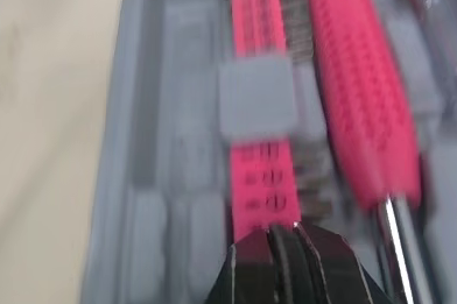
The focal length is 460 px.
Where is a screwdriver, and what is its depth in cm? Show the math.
Location: (370, 120)
Endpoints: (345, 177), (417, 161)
Apparent size = √((417 - 345)² + (177 - 161)²) = 74 px
Physical size ≈ 1.8 cm
Distance = focal length × physical size / apparent size = 460 × 1.8 / 74 = 11.2 cm
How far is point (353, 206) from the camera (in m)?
0.114
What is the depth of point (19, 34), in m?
0.183
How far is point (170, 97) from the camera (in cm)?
14.2
